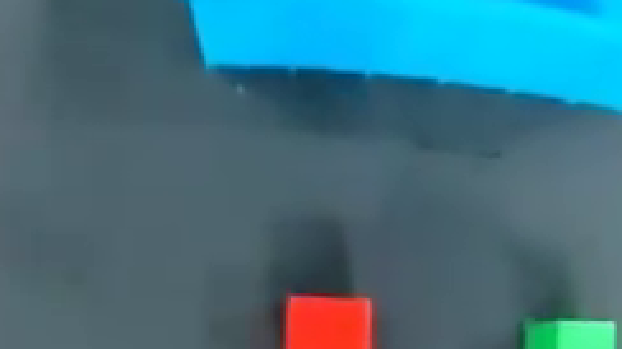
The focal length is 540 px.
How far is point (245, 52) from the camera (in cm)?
21.8
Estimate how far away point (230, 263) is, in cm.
21.5
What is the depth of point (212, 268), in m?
0.215
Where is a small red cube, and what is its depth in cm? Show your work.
Location: (327, 329)
Edges: (286, 342), (370, 342)
Span in pixels = 370 - 286 = 84 px
Real span: about 2.9 cm
Depth = focal length * real span / span in pixels = 540 * 2.9 / 84 = 18.6 cm
